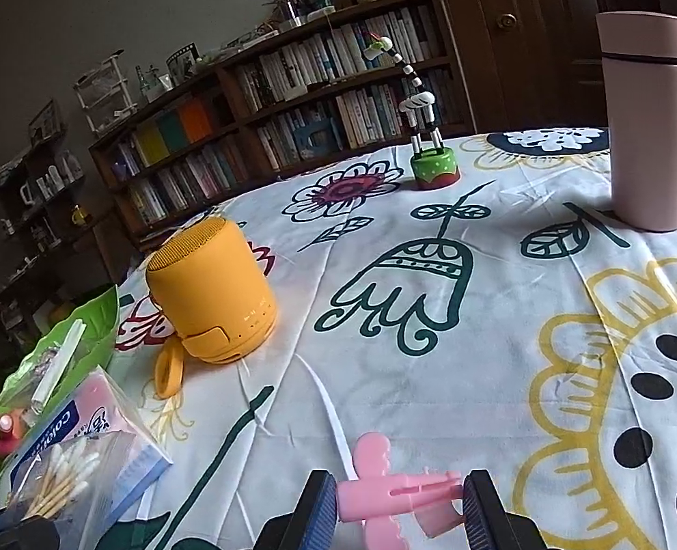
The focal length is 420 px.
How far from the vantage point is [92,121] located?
1.690 m

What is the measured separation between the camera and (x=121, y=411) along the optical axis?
0.199 m

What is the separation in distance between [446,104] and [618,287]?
132.8 cm

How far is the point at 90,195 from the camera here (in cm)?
209.9

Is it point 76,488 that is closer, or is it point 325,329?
point 76,488

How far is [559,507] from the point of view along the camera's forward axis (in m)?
0.119

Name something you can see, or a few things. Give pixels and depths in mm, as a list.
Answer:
- bag (59,479): 135 mm
- white floral tablecloth (537,369): 178 mm

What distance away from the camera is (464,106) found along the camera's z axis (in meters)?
1.324

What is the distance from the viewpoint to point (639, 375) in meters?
0.151

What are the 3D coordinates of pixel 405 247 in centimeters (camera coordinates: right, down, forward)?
(4.9, -2.1, 31.4)

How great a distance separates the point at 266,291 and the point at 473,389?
0.155 m

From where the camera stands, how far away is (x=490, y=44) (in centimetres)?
134.0

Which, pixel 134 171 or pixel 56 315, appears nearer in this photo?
pixel 134 171

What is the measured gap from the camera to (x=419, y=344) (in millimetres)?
222

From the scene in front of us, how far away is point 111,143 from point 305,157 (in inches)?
38.74

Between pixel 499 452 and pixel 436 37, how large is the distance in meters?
1.450

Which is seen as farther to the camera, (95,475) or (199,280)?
(199,280)

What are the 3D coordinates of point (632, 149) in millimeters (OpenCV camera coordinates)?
(190, -98, 226)
